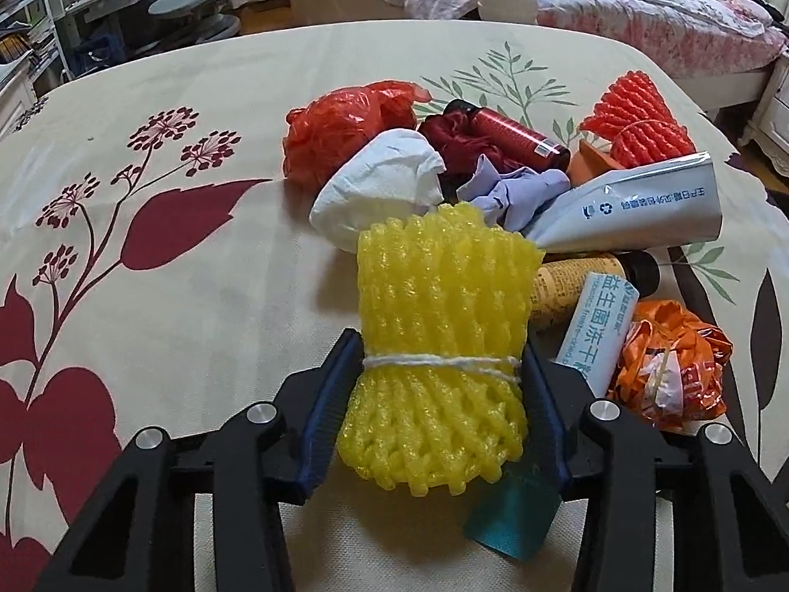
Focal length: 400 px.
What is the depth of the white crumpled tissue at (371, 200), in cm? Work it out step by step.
True size ≈ 5.0 cm
Opposite edges: (327, 238), (433, 149)
Size in pixels = √((433 - 327)² + (238 - 149)²) = 138 px
Depth = focal length × true size / size in pixels = 400 × 5.0 / 138 = 14.5 cm
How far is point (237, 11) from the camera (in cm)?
221.4
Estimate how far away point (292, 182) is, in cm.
18.5
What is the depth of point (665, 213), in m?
0.134
